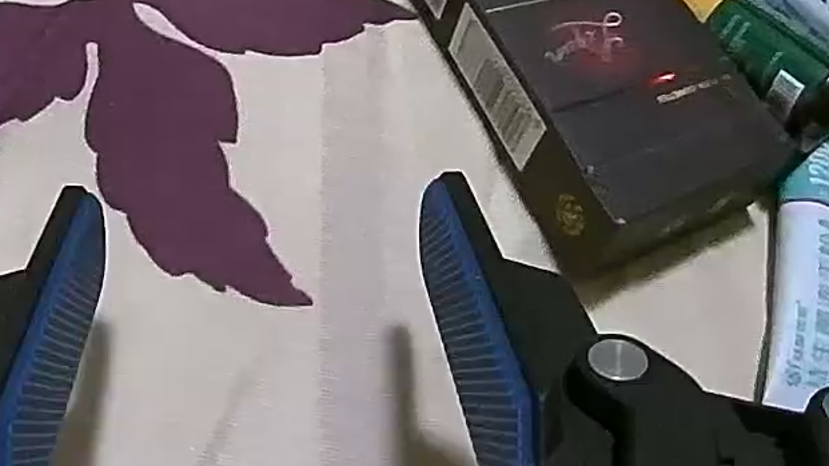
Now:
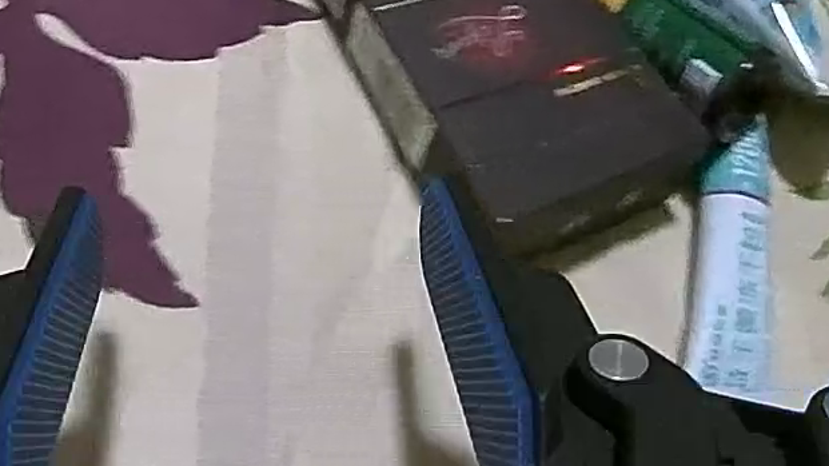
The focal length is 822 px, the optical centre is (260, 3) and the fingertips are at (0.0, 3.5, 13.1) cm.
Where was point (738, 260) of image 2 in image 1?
[817, 265]
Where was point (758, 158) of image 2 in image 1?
out of view
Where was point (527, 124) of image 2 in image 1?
[633, 129]
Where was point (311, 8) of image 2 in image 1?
[408, 8]
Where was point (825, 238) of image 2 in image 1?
out of view
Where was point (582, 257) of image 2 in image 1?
[675, 259]
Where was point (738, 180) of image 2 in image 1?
[816, 189]
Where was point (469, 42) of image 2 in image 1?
[576, 46]
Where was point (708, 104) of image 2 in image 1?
[791, 115]
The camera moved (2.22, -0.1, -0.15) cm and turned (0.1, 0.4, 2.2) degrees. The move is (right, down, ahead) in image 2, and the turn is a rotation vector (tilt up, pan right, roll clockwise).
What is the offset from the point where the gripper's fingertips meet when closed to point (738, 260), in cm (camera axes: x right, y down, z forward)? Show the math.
Same point in image 1: (817, 265)
Lens distortion: too large to triangulate
Depth by eye: about 14.3 cm
Right of the camera: about 9.9 cm
Down from the camera: about 5.3 cm
From the fingertips = (right, down, depth) - fingertips = (9.9, 5.3, 14.3) - (0.0, 3.5, 13.1) = (9.9, 1.8, 1.2) cm
Would the fingertips close on that exact spot? no
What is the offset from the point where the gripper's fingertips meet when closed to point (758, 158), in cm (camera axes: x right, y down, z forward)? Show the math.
Same point in image 1: out of view, so can't triangulate
Depth by eye: about 16.0 cm
Right of the camera: about 11.4 cm
Down from the camera: about 3.5 cm
From the fingertips = (right, down, depth) - fingertips = (11.4, 3.5, 16.0) - (0.0, 3.5, 13.1) = (11.4, 0.0, 2.9) cm
Would the fingertips close on that exact spot? no
